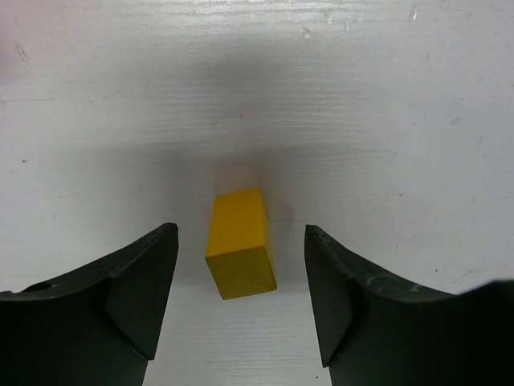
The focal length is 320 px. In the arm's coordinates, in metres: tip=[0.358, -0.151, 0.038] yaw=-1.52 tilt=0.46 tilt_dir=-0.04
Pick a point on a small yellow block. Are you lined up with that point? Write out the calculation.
Small yellow block: pixel (239, 253)
Spot straight below the gripper: (239, 231)
Offset right in the image ~ 0.000 m
Offset up in the image ~ 0.004 m
Image right, in the arm's axes = (cos(yaw), sin(yaw)) = (cos(-1.52), sin(-1.52)) = (0.051, -0.999)
Image up, in the arm's axes = (-sin(yaw), cos(yaw)) = (0.999, 0.051)
Move = offset right * image right + offset up * image up = 0.000 * (0.051, -0.999) + 0.004 * (0.999, 0.051) = (0.004, 0.000) m
New position = tip + move = (0.358, -0.151) + (0.004, 0.000) = (0.362, -0.151) m
Length of the move = sqrt(0.004**2 + 0.000**2) = 0.004 m
Lined up (within 0.02 m)? 0.004 < 0.02, so yes
